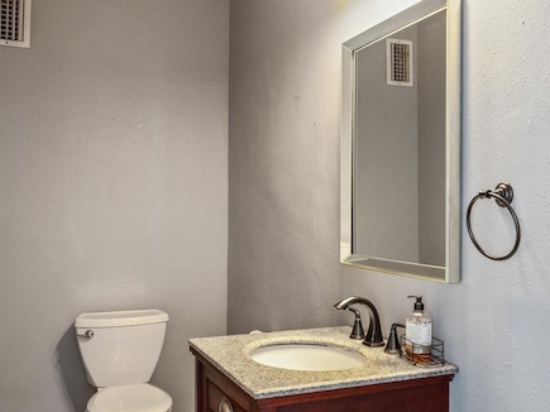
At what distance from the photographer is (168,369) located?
3132 mm

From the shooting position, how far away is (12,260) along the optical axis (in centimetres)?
288

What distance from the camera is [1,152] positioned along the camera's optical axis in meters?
2.87

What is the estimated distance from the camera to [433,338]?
156 centimetres

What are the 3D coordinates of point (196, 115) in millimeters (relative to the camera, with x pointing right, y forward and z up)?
(-401, 3195, 466)

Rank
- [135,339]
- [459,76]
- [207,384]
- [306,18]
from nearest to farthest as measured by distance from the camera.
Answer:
[459,76] < [207,384] < [306,18] < [135,339]

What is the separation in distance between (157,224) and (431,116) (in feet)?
6.14

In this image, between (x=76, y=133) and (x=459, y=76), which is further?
(x=76, y=133)

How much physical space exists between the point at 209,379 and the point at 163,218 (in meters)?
1.53

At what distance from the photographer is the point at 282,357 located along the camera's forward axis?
5.89ft

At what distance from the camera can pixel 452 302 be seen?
151cm

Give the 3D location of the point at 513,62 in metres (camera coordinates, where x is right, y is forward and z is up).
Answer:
(0.52, 1.30, 0.31)

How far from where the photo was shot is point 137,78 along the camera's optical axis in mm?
3093

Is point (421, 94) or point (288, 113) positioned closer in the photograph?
point (421, 94)

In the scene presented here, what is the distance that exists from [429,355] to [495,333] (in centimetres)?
21

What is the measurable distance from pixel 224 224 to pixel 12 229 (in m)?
1.00

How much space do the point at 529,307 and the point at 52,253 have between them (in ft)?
7.58

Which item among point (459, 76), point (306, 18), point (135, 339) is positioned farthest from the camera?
point (135, 339)

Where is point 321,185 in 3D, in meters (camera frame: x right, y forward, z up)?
(0.17, 2.20, 0.08)

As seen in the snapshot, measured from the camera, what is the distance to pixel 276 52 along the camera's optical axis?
2600 millimetres

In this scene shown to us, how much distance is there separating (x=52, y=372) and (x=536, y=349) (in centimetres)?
238

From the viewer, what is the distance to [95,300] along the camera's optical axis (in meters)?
3.01

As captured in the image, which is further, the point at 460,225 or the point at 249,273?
the point at 249,273
